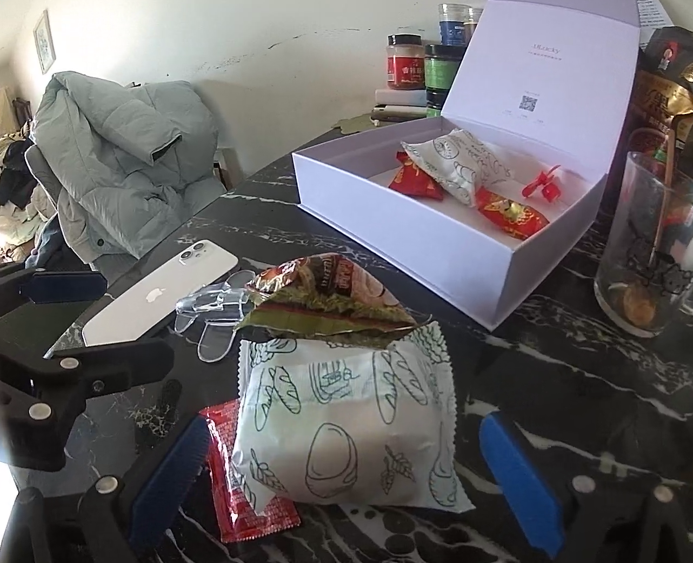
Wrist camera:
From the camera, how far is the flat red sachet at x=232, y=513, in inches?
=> roughly 4.6 in
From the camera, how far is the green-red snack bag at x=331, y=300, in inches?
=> roughly 6.3 in
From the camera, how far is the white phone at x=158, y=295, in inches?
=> roughly 9.3 in
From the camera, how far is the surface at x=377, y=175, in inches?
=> roughly 14.3 in
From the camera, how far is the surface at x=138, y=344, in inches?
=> roughly 4.2 in
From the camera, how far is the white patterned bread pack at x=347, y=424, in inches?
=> roughly 4.3 in
